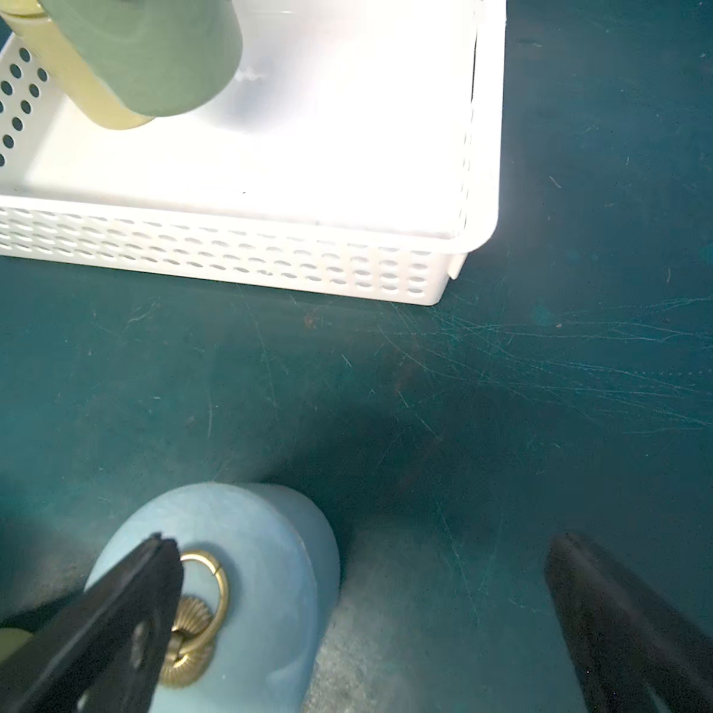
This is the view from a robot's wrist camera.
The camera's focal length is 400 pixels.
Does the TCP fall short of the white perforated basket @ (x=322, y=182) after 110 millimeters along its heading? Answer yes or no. yes
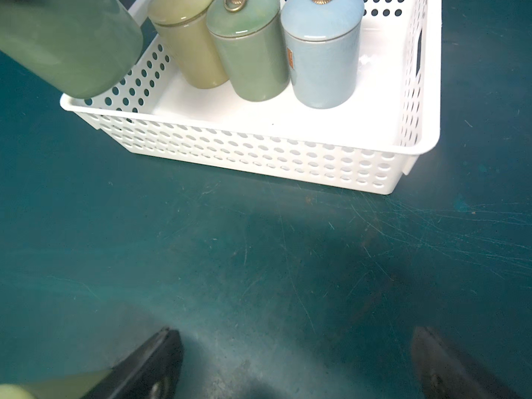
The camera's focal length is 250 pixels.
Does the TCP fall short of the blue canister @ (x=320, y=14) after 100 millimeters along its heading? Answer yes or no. yes
